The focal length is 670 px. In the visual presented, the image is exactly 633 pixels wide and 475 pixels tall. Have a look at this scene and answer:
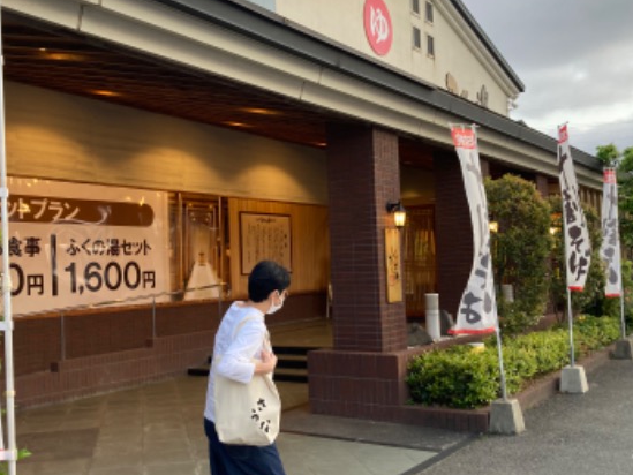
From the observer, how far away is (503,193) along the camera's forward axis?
10.2 m

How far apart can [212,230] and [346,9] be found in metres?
6.14

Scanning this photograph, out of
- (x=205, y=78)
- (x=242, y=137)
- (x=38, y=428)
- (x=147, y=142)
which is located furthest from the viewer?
(x=242, y=137)

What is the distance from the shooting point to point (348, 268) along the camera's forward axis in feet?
30.0

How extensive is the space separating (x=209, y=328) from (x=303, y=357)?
233 cm

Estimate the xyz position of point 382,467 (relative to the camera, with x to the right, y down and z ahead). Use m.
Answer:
(0.65, 2.30, 6.72)

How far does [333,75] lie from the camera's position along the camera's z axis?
822 centimetres

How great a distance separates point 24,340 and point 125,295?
7.19 ft

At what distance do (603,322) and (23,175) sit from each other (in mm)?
11606

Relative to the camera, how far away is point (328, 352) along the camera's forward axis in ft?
29.9

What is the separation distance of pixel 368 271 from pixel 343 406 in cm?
183

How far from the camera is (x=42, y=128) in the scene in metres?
10.3

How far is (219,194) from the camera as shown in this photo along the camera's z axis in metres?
14.0

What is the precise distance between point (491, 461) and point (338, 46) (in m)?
5.02

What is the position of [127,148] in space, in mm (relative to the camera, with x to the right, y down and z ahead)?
(-3365, -1591, 11738)

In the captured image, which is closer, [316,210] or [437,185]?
[437,185]

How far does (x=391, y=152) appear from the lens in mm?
9556

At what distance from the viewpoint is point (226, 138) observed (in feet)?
45.9

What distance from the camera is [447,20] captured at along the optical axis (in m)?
20.1

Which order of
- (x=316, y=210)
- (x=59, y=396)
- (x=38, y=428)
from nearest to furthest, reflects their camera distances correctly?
(x=38, y=428) → (x=59, y=396) → (x=316, y=210)

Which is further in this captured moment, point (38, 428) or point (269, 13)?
point (38, 428)

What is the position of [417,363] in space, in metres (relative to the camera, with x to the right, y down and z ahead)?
(1.31, 1.64, 8.75)

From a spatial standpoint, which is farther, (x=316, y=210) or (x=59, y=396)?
(x=316, y=210)
